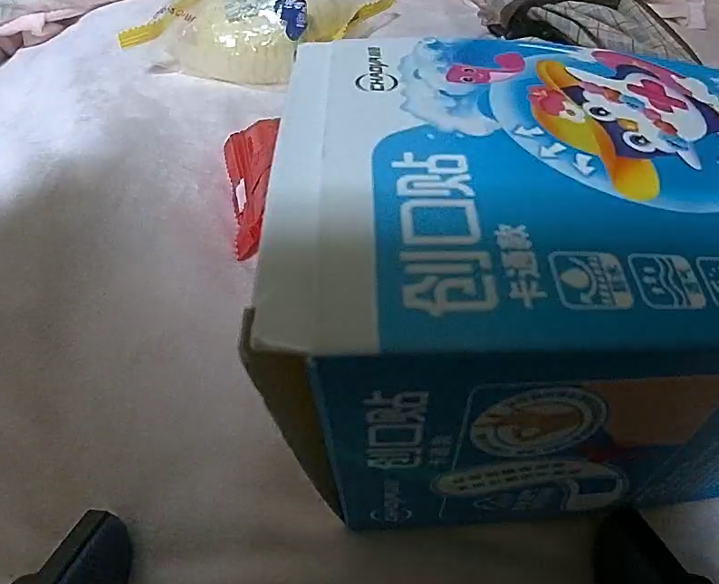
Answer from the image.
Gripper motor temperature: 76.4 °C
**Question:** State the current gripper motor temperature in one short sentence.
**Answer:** The gripper motor temperature is 76.4 °C.

**Question:** How far into the scene is the blue box near (580, 282), counting from the camera? Use centimeters. Just the number.
**Answer:** 6.4

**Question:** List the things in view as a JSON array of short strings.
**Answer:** ["blue and white box", "red wrapper", "pale yellow item in clear packaging", "light-colored fabric surface", "two black gripper fingers"]

**Question:** What's the range from the camera to the spot at pixel (62, 563)? Use centimeters. Just the number.
**Answer:** 8.1

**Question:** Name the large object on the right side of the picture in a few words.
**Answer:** A blue and white bandage box

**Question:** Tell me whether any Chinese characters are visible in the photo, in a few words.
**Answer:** Yes, there are.

